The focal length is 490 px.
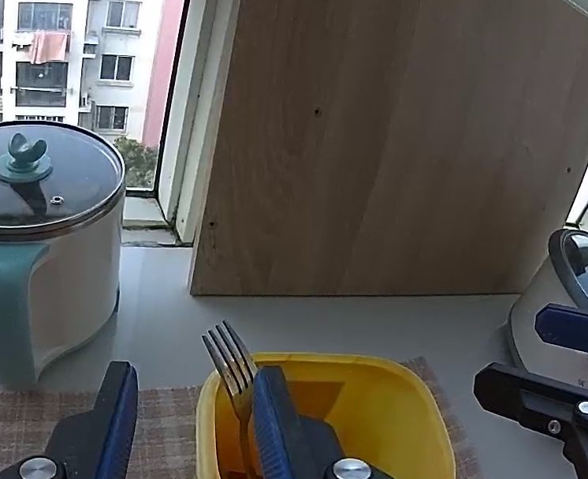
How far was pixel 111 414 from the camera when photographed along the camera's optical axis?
9.5cm

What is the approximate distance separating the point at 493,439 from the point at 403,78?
378 mm

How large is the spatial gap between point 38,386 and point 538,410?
361 mm

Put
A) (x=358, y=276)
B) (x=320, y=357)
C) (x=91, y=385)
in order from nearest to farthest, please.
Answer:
1. (x=320, y=357)
2. (x=91, y=385)
3. (x=358, y=276)

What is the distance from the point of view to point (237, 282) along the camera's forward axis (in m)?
0.506

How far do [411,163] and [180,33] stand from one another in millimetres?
276

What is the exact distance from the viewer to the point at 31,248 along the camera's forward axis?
11.05 inches

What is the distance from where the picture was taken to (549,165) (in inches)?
23.29

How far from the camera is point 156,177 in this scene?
1.842ft

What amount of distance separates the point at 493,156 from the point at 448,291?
193 mm

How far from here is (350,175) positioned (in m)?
0.488

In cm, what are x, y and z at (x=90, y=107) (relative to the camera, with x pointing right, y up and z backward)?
(-21.7, 14.7, -48.4)

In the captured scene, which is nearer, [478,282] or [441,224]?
[441,224]

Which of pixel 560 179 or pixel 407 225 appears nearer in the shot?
pixel 407 225

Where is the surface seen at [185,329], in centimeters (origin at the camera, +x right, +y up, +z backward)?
(-10.3, -8.7, -45.6)

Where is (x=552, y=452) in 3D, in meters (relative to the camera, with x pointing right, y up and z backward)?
(0.311, -0.234, -0.466)

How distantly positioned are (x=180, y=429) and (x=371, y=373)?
0.550ft

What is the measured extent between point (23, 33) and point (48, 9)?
3.7 cm

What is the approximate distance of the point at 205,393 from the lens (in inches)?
9.68

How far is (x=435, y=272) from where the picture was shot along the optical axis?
23.99 inches

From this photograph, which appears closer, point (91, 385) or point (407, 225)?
point (91, 385)

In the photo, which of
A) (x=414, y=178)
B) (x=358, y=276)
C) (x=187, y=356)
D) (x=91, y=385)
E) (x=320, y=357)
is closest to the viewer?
(x=320, y=357)

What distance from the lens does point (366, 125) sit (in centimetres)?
46.5
